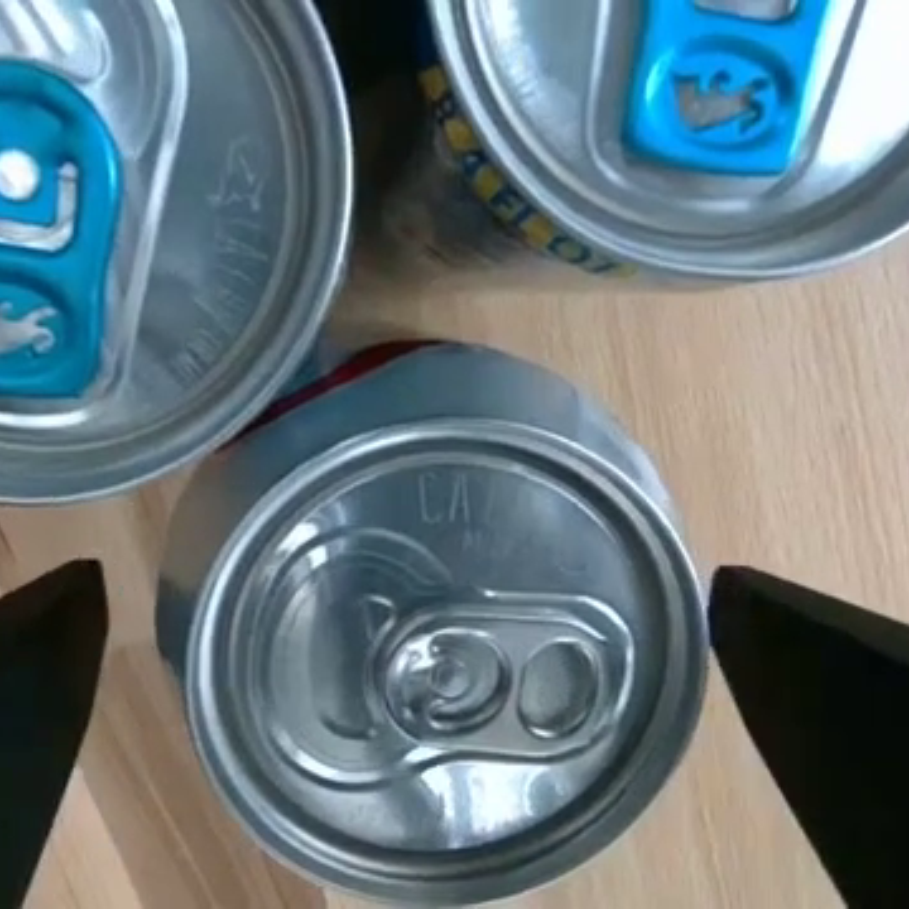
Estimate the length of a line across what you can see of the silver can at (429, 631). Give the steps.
Physical span ≈ 5.7 cm
Edge pixels: (238, 815), (629, 441)
Span in the image = √((629 - 238)² + (815 - 441)²) = 541 px
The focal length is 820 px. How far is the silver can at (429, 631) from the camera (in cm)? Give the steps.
Distance from the camera = focal length · physical span / span in the image = 820 · 5.7 / 541 = 8.6 cm
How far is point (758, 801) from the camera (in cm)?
22.9
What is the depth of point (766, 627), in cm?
9.4
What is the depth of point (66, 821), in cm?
26.6
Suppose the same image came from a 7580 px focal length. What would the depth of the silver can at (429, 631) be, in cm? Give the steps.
Distance from the camera = focal length · physical span / span in the image = 7580 · 5.7 / 541 = 79.9 cm
